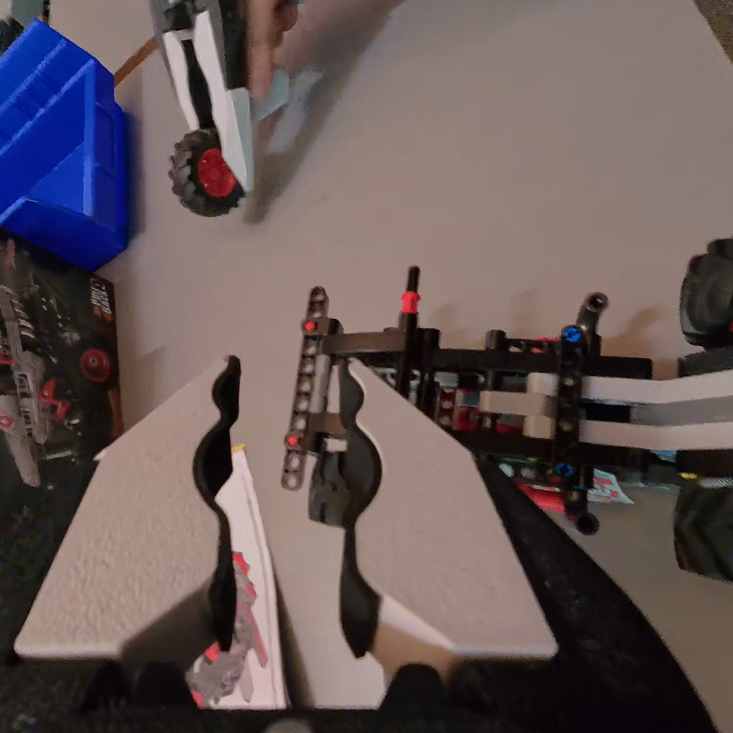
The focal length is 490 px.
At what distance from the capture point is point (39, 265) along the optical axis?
14.97 inches

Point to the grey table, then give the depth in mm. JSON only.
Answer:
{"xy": [497, 135], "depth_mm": 322}

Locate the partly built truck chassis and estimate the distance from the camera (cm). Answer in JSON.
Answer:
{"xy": [528, 400], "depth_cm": 19.1}

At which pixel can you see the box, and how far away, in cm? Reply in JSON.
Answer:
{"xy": [18, 400], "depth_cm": 31.1}

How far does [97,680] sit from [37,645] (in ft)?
0.033

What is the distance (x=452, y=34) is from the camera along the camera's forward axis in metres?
0.360

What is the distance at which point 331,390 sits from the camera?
0.293m

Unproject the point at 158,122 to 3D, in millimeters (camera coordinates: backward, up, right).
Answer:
(-495, 243, -214)

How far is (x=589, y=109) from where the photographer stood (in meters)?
0.302

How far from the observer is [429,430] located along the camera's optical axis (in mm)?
106

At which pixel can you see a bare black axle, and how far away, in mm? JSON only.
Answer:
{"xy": [410, 299], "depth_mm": 192}

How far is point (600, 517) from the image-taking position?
236 millimetres

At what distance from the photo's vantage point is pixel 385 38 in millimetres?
386

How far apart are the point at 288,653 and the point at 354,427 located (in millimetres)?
232

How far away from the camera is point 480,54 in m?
0.345

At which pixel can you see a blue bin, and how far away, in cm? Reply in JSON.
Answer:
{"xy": [24, 148], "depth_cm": 53.7}

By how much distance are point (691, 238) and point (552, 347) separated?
107mm

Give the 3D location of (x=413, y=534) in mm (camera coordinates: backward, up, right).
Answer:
(-79, -28, 7)

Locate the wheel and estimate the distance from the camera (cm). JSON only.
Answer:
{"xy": [207, 173], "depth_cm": 34.0}
